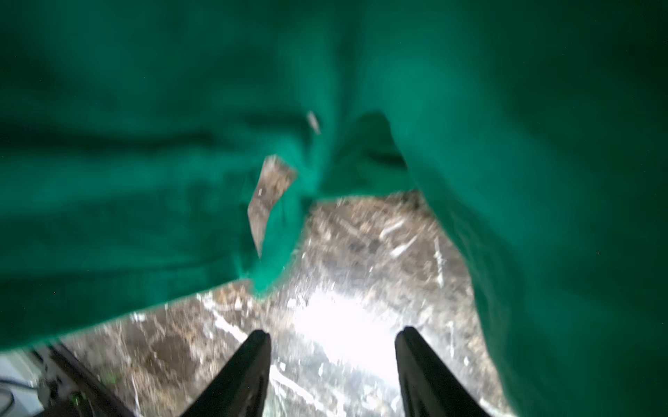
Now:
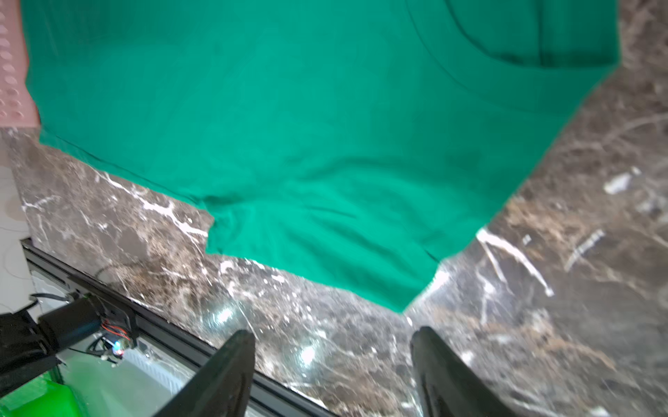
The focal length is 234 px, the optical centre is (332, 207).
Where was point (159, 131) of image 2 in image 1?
[279, 256]
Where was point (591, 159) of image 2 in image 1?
out of view
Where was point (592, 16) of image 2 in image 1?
out of view
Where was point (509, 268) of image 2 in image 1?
out of view
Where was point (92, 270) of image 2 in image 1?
[93, 357]
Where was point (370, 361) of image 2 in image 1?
out of view
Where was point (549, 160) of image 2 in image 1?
out of view
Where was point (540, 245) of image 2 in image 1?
out of view
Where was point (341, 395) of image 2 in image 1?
out of view
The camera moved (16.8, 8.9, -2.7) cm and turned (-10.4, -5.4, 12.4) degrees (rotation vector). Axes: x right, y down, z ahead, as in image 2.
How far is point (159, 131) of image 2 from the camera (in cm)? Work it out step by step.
Match in image 1: (279, 256)
Lens distortion: small
Corrected for the turn = (279, 256) rotated by (10.4, 5.4, -12.4) degrees = (309, 220)
Shift in x = 309 - 159 = 150 px
Pixels from centre = 309 - 332 = -23 px
Depth = (focal length * move right - pixels from centre * move ahead) / shift = (234 * 16.8 - (-23) * (-2.7)) / 150 = (3931.2 - 62.1) / 150 = 3869.1 / 150 = 25.8 cm
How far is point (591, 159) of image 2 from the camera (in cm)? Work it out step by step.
Match in image 1: out of view, so can't triangulate
Depth by eye ≈ 12.7 cm
